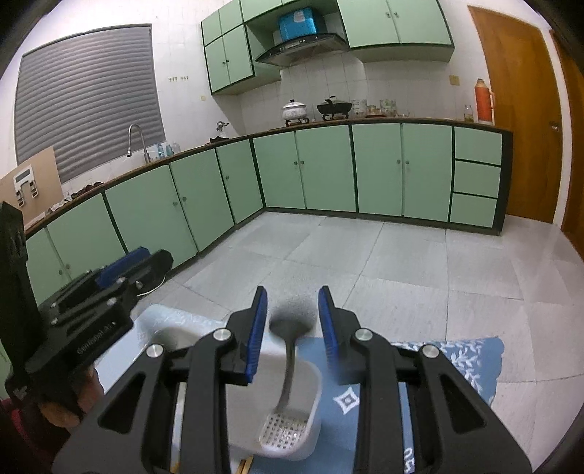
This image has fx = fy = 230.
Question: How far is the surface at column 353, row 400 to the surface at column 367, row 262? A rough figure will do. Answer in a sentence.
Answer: The real-world distance between the surface at column 353, row 400 and the surface at column 367, row 262 is approximately 110 cm.

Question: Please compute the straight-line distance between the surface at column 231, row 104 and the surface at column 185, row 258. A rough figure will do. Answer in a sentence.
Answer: The actual distance between the surface at column 231, row 104 and the surface at column 185, row 258 is close to 188 cm.

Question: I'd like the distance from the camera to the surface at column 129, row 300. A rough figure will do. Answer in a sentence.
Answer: The camera sees the surface at column 129, row 300 at a depth of 11 cm.

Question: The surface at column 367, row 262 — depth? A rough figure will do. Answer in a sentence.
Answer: The scene depth at the surface at column 367, row 262 is 123 cm.

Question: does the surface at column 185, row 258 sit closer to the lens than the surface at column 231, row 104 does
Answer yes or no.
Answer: Yes

